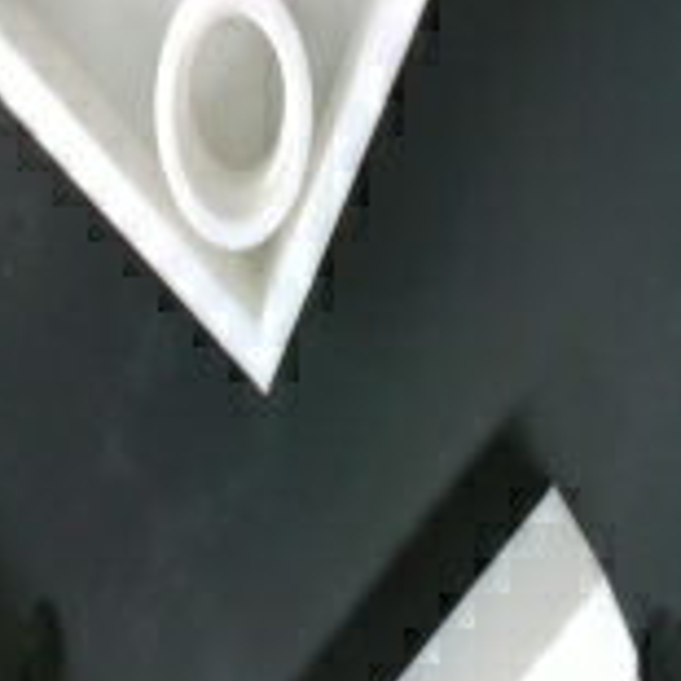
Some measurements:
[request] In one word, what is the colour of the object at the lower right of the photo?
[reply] White
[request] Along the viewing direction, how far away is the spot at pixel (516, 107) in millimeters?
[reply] 181 mm.
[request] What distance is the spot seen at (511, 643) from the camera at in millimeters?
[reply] 179 mm.
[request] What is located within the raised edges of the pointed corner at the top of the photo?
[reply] A ring-shaped part is inside the raised edges of the corner.
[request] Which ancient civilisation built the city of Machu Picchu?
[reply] The Inca civilisation built Machu Picchu.
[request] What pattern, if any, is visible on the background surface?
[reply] No pattern; it is plain
